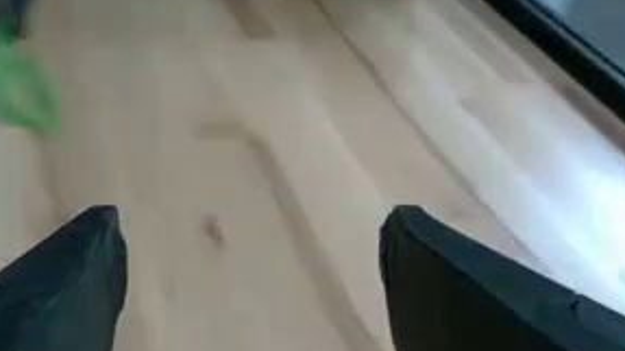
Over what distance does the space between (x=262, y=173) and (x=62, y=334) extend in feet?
0.991

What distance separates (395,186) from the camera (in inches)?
15.11

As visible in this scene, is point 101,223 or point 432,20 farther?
point 432,20

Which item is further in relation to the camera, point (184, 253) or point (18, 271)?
point (184, 253)

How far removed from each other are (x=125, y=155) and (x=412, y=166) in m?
0.155

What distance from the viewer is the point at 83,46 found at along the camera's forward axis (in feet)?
1.419

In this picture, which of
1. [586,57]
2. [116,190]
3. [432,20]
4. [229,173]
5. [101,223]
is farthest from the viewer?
[432,20]

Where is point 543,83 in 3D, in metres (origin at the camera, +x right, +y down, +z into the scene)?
(0.148, -0.061, 0.489)

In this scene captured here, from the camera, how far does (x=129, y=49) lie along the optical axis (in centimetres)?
43.9

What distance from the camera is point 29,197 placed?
0.328 meters

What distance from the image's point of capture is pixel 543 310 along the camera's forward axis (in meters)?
0.078

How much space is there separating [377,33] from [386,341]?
259 mm

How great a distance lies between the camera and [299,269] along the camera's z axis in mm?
328

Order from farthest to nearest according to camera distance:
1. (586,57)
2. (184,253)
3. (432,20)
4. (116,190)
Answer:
(432,20) > (586,57) > (116,190) > (184,253)

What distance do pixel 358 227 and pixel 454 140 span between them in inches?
3.95

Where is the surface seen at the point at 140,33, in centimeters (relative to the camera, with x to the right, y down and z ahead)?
(-11.4, -9.4, 45.5)

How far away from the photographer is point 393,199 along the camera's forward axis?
376mm

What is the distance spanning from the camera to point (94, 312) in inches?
3.35

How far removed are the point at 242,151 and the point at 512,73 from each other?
0.209 metres

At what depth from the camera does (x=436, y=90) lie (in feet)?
1.514

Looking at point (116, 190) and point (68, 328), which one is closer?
point (68, 328)

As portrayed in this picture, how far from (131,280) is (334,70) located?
0.213 metres

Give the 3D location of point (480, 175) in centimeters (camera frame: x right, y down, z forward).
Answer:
(8.8, -0.1, 40.3)
